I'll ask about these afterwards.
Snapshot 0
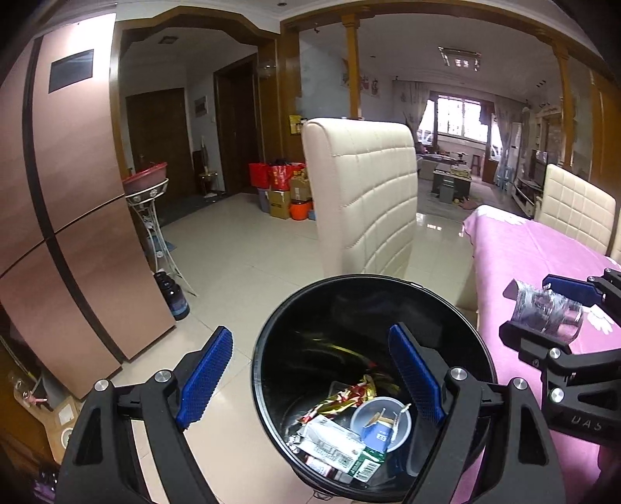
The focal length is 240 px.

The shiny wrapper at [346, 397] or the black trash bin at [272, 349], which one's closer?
the black trash bin
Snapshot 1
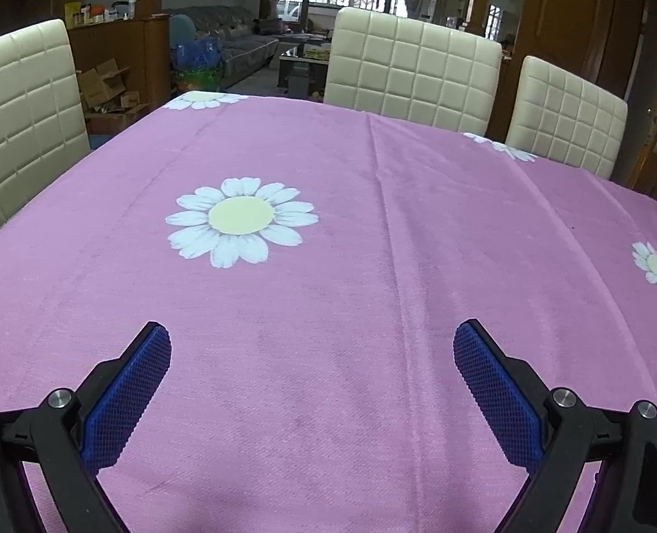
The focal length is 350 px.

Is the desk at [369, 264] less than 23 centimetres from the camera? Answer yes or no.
no
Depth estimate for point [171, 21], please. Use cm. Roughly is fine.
about 194 centimetres
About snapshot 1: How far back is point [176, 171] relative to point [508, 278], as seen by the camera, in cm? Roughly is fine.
about 6 centimetres
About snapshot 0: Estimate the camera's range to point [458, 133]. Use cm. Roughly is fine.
about 415 centimetres
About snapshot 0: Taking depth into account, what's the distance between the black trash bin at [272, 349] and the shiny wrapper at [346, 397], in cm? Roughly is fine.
about 20 centimetres
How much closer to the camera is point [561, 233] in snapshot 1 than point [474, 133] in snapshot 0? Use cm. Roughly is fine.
353 centimetres
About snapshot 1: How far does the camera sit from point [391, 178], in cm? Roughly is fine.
about 41 centimetres
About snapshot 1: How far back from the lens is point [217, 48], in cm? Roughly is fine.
about 225 centimetres
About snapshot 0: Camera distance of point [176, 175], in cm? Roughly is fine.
about 325 centimetres
